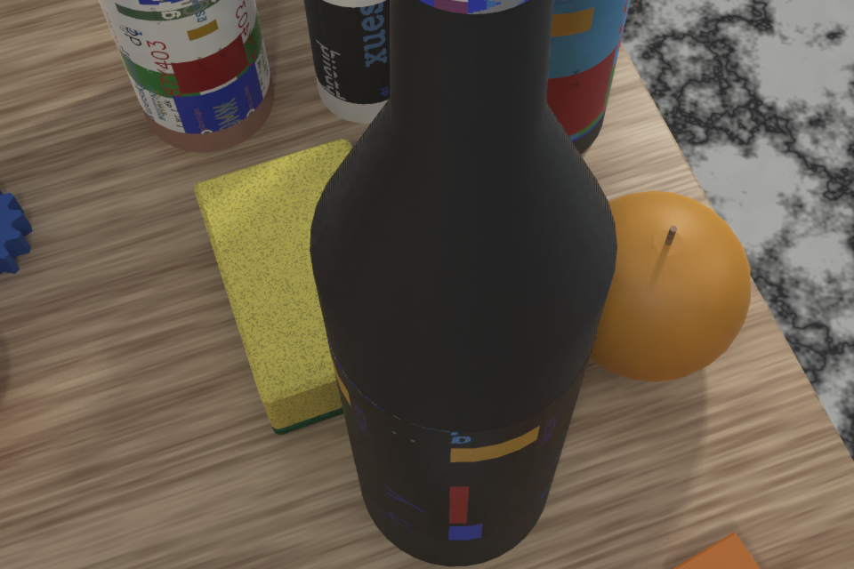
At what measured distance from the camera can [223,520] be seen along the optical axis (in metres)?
0.43

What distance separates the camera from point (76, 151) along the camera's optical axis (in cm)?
50.9

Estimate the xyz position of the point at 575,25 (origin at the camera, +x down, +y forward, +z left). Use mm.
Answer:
(-99, 417, -56)

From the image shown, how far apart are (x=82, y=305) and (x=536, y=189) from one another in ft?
0.99

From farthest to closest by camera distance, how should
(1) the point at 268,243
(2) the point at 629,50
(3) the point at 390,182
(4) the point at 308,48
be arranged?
(2) the point at 629,50 → (4) the point at 308,48 → (1) the point at 268,243 → (3) the point at 390,182

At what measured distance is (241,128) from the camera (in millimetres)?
503

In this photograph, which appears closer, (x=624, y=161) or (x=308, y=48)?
(x=624, y=161)

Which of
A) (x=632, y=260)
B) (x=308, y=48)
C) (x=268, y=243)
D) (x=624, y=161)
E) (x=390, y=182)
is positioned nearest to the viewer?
(x=390, y=182)

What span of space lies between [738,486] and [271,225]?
0.700 feet

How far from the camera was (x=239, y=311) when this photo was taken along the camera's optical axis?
42.8 cm

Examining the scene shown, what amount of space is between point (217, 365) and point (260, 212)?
6.7 centimetres

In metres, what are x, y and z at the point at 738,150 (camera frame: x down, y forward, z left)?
(-0.162, 1.323, -0.376)

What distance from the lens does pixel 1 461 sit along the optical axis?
440 mm

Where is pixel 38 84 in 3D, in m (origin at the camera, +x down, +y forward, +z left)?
(-0.096, 0.528, 0.187)

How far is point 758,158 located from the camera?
131.8 centimetres

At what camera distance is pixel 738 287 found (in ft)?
1.34

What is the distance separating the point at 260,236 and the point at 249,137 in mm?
86

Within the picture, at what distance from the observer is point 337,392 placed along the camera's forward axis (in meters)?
0.43

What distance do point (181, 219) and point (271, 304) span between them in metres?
0.09

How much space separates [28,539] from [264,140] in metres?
0.20

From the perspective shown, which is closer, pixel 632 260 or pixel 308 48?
pixel 632 260

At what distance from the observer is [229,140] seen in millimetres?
504

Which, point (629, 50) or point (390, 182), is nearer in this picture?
point (390, 182)
